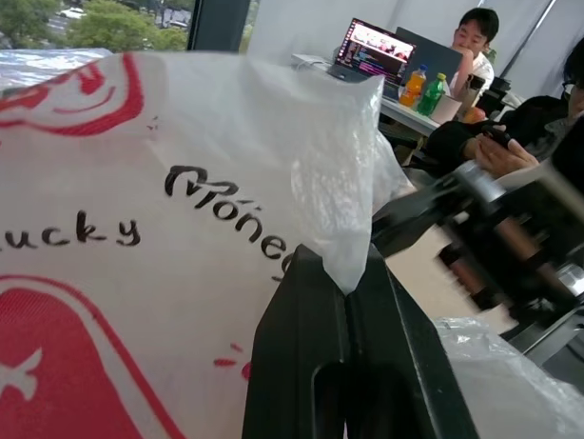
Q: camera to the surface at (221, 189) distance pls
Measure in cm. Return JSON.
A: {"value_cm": 10.8}
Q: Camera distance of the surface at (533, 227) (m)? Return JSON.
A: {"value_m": 0.155}
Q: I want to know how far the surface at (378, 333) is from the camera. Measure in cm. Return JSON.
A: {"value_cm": 6.3}
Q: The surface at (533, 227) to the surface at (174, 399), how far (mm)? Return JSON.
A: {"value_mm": 152}
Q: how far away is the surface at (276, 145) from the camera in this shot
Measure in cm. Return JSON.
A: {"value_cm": 10.4}
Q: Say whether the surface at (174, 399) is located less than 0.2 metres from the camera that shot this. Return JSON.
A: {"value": true}
